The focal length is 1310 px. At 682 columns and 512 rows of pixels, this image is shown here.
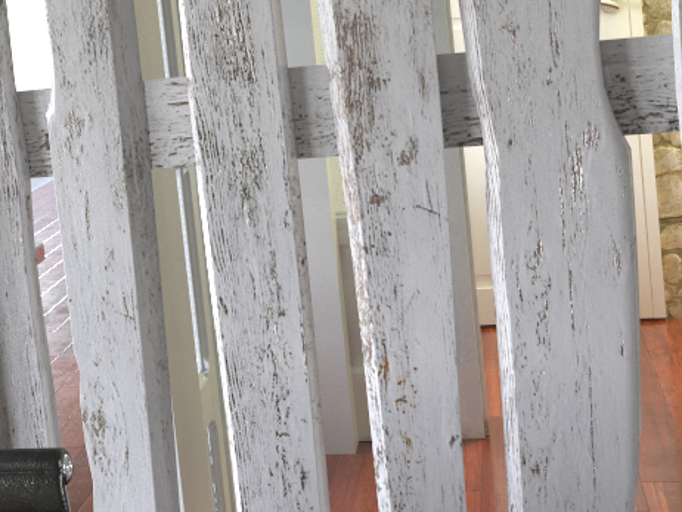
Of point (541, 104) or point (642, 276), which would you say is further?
point (642, 276)

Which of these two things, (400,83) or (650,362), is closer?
(400,83)

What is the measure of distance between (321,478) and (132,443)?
0.26 metres

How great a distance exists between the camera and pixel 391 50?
1.63 meters

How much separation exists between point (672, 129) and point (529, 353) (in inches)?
13.0

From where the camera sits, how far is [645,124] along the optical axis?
1.64m

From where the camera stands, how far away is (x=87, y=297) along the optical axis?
1757 mm

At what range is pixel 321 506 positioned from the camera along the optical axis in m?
1.79

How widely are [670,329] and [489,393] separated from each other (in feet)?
3.00

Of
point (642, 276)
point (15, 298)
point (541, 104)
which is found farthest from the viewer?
point (642, 276)

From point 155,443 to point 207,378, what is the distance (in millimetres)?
853

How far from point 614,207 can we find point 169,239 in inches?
29.7

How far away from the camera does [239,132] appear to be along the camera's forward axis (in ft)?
5.50

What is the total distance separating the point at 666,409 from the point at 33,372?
293 centimetres

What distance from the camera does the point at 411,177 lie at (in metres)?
1.67

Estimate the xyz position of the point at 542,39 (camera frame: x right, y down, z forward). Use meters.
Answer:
(0.25, -0.26, 1.61)

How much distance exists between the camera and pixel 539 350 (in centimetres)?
170

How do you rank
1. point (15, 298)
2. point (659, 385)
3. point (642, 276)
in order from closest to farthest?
point (15, 298) < point (659, 385) < point (642, 276)

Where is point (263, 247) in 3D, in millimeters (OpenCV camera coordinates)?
(-101, -12, 1711)

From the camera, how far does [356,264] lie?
5.63 feet

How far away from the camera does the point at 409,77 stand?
164 cm

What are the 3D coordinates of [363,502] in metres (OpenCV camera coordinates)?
(0.06, 0.68, 3.81)
